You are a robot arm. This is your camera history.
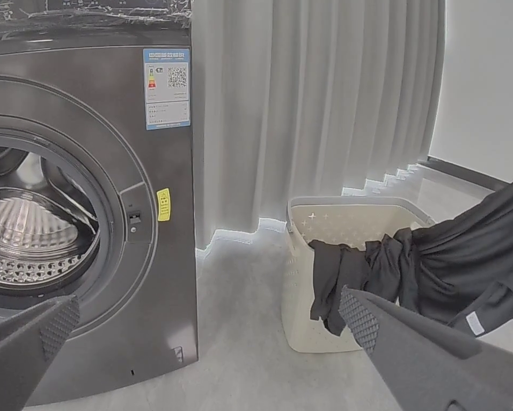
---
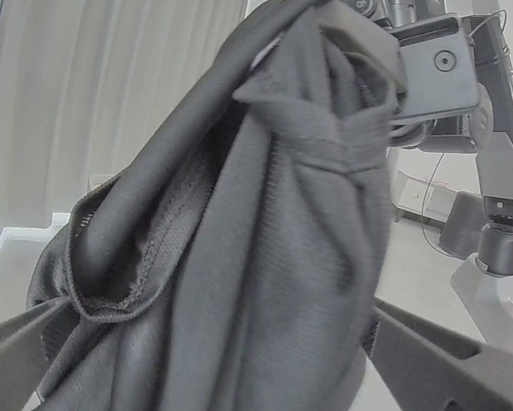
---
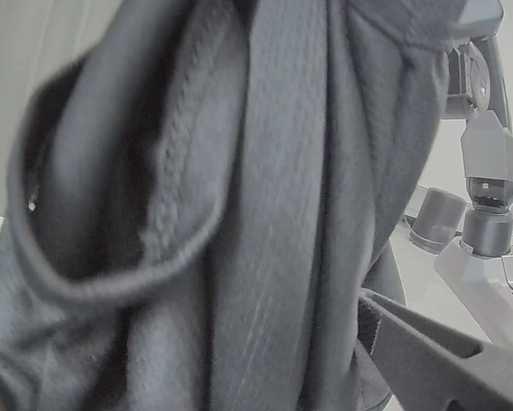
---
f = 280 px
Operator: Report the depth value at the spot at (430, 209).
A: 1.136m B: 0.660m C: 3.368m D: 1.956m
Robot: D: 1.956m
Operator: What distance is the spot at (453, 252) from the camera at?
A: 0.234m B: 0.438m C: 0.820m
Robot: B: 0.438m
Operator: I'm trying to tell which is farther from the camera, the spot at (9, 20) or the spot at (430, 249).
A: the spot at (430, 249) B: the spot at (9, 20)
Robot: A: the spot at (430, 249)
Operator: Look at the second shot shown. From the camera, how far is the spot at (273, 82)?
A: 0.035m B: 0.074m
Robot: B: 0.074m
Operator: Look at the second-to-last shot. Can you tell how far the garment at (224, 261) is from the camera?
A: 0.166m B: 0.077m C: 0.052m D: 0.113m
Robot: B: 0.077m
